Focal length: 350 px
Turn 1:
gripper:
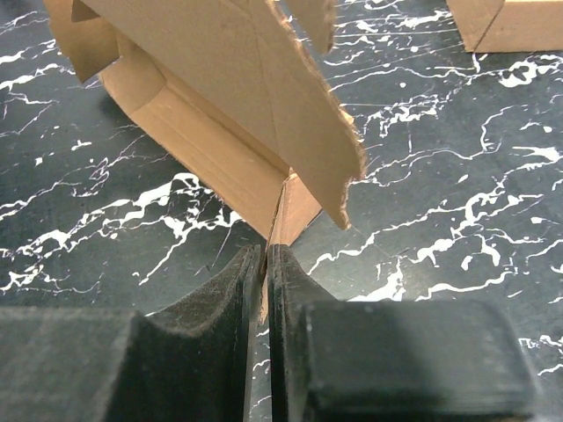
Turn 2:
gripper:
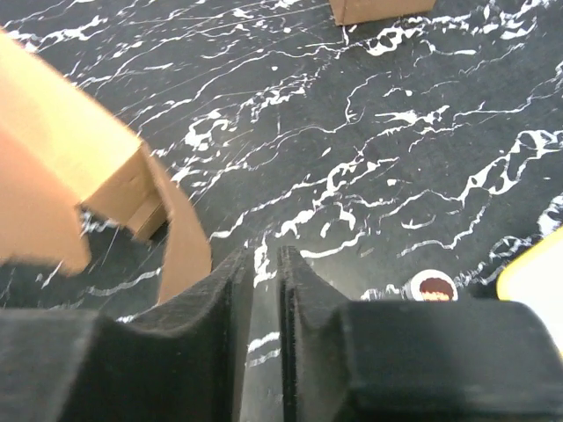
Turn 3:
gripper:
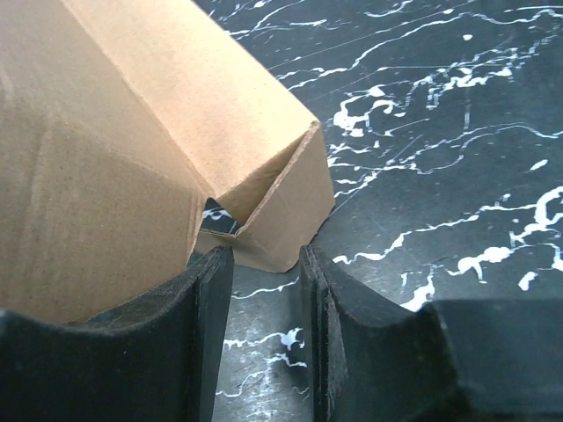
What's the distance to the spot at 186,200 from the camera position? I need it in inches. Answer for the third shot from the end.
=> 10.3
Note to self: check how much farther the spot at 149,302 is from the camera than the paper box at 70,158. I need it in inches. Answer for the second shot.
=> 2.4
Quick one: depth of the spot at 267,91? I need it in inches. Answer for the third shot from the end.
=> 4.3
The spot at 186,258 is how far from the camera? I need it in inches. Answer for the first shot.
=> 9.6
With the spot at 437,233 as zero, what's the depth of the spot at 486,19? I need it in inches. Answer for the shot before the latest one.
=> 2.6
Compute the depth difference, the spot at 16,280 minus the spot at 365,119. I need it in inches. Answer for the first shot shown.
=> -2.2
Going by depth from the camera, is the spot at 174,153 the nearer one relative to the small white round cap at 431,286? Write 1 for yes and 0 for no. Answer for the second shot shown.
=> 0
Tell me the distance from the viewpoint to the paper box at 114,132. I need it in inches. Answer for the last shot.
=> 4.1
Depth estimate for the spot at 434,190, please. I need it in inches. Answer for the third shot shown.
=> 8.2
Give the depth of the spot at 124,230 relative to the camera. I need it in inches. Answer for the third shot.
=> 3.8
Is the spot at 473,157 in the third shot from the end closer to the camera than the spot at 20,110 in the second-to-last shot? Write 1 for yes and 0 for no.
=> 0
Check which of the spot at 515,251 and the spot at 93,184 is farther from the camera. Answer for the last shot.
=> spot at 515,251
